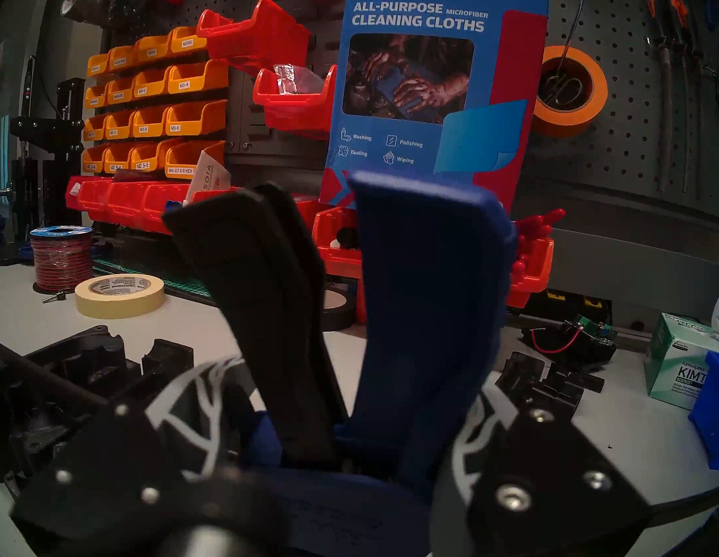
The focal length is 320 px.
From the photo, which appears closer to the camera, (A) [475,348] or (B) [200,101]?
(A) [475,348]

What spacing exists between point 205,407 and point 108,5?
3.059ft

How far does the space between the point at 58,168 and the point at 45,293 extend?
1.331ft

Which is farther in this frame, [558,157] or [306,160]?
[306,160]

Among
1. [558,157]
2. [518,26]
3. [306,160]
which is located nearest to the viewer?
[518,26]

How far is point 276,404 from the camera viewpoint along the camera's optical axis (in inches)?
3.09

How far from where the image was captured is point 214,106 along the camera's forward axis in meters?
0.515

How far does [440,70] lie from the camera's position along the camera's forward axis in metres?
0.259

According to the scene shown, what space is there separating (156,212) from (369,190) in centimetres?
49.3

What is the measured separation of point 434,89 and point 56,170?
818mm

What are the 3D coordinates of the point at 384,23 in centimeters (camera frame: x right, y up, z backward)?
(2.5, 22.7, -25.7)

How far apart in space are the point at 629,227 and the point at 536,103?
0.220 meters

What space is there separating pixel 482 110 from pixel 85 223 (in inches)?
33.95

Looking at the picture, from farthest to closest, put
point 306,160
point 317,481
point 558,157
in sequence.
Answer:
1. point 306,160
2. point 558,157
3. point 317,481

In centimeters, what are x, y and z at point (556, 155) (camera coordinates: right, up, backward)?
(27.2, 16.7, -42.0)

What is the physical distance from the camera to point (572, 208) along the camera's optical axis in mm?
431

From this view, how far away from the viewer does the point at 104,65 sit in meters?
0.544

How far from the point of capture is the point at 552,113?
1.183ft

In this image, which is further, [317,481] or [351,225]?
[351,225]

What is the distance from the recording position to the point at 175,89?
494 mm

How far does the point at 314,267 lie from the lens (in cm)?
6.7

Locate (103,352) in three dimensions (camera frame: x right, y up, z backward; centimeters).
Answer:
(-17.8, -5.3, -19.5)

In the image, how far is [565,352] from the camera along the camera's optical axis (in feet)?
1.208
